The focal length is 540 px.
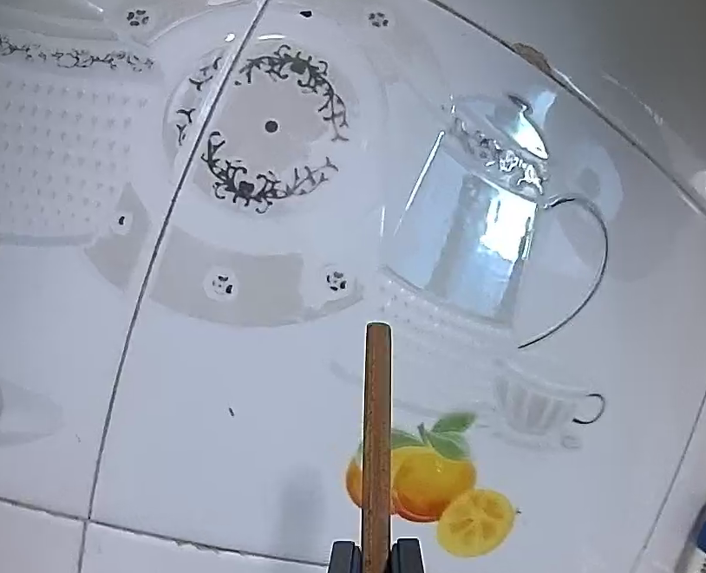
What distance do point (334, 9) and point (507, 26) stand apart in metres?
0.083

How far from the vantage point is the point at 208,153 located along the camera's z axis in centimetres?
18.6

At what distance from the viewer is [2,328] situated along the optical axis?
0.163m

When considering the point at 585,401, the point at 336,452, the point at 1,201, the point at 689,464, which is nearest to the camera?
the point at 1,201

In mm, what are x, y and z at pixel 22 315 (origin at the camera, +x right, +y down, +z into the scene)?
(-117, 4, 165)

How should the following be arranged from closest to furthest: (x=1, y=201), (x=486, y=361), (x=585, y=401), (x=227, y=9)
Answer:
(x=1, y=201), (x=227, y=9), (x=486, y=361), (x=585, y=401)

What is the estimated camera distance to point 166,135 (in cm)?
18.0

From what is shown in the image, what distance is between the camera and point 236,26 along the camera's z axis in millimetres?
185

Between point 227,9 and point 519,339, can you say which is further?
point 519,339

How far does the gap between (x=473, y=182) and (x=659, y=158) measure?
5.16 inches

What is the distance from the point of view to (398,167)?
211mm

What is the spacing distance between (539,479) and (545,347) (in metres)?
0.069

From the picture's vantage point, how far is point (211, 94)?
184 millimetres

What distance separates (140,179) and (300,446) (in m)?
0.119

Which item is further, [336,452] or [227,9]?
[336,452]

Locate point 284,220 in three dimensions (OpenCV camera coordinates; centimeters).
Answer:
(-2.5, -2.5, 19.7)

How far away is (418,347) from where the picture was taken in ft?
0.716

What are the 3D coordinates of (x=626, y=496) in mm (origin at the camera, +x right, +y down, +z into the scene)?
(166, 119, 274)

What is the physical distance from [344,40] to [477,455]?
190mm

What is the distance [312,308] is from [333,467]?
2.59 inches

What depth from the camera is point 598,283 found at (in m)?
0.251

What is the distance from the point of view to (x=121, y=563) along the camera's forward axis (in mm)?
179

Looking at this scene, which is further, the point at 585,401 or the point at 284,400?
the point at 585,401
